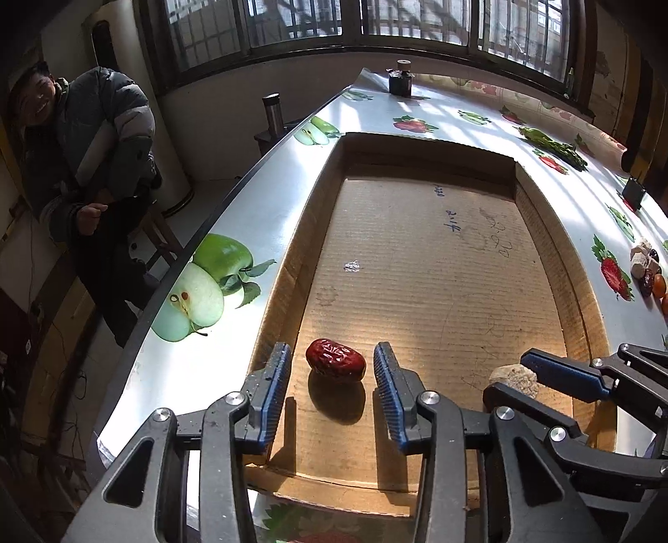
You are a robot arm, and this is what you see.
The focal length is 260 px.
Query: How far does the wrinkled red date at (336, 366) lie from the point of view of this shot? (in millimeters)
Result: around 110 millimeters
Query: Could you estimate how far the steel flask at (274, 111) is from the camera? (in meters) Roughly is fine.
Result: around 0.90 meters
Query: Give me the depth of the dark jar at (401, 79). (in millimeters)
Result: around 453 millimeters
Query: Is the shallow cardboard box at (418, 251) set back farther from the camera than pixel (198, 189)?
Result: no
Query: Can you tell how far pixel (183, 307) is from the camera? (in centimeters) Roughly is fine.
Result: around 15 centimeters
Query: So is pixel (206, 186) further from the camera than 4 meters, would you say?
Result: no
